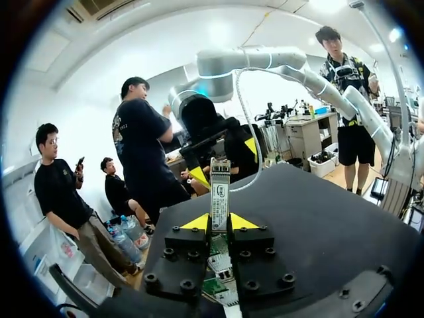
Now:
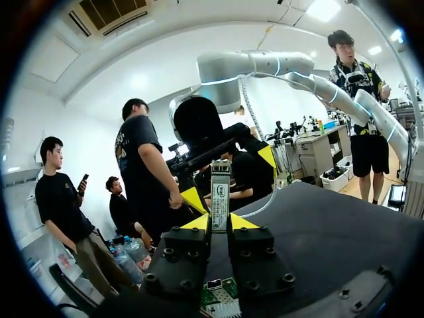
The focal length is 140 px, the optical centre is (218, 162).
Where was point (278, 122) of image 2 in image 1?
[270, 103]
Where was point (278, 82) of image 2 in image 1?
hidden
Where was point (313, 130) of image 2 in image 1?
[304, 113]
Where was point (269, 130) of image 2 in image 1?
[260, 111]
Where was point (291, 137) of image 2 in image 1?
[282, 119]
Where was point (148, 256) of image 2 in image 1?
[143, 233]
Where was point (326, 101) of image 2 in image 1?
[315, 93]
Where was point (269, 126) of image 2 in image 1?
[261, 107]
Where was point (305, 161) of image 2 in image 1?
[293, 143]
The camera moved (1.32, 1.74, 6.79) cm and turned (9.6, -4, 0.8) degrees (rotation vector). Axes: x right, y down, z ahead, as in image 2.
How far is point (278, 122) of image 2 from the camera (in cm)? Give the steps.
Same point in image 1: (270, 103)
Lens distortion: too large to triangulate
Depth by eye ≈ 214.9 cm
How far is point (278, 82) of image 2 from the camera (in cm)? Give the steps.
Same point in image 1: hidden, so can't triangulate
Depth by eye ≈ 268.9 cm
